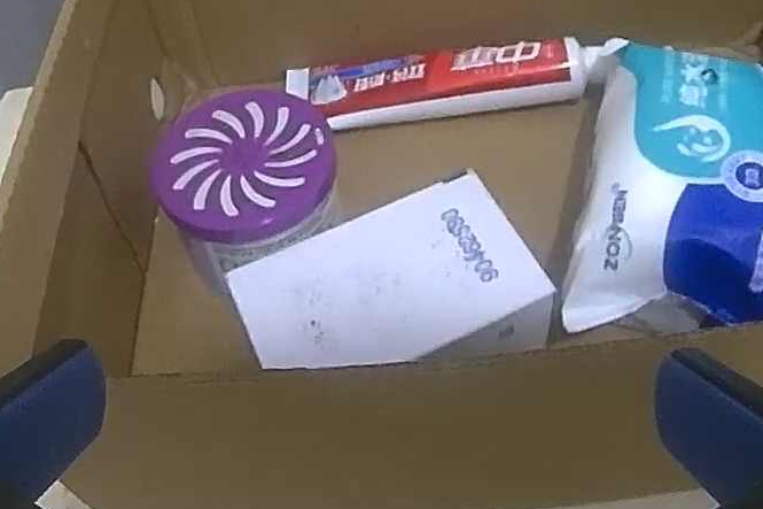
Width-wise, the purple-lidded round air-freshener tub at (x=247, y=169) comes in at 6.4 cm.
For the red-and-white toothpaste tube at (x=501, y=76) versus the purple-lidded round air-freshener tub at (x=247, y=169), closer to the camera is the purple-lidded round air-freshener tub.
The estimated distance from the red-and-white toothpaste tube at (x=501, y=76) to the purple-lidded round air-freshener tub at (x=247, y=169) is 12.5 cm.
